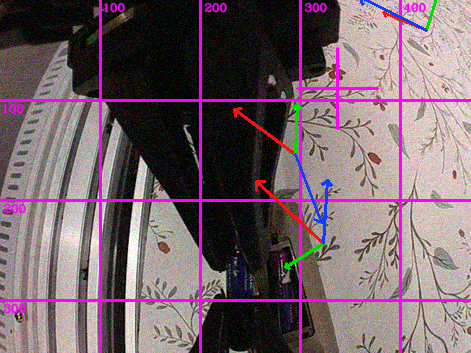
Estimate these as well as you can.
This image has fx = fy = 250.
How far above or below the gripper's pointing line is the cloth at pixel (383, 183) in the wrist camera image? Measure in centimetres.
up by 1.5
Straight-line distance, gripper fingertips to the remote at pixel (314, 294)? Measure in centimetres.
4.7
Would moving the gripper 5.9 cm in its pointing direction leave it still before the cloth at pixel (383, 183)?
Yep
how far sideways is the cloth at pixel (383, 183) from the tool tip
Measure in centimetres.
right by 10.2
